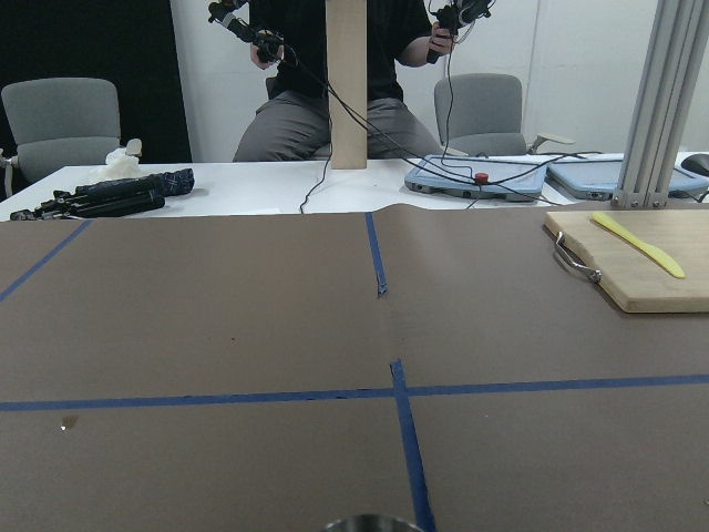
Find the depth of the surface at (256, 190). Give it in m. 1.202 metres
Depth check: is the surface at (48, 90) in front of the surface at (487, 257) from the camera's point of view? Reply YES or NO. NO
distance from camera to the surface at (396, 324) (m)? 0.488 metres
